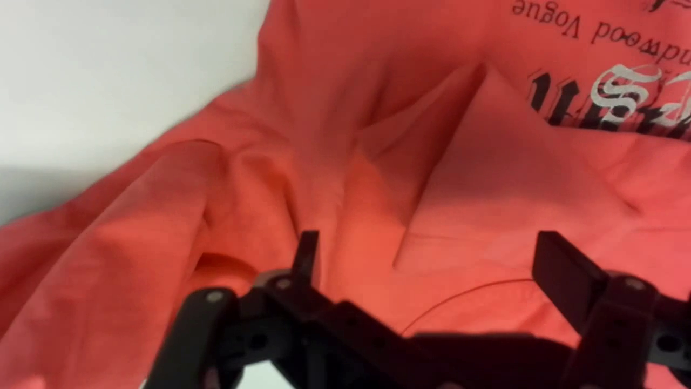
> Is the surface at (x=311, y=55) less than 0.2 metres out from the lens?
Yes.
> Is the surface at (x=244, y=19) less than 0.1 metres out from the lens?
No.
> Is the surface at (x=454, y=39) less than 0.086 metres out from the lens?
No.
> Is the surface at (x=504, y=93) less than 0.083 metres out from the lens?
No.
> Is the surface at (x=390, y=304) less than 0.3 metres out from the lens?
Yes.
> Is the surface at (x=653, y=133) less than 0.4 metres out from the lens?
Yes.
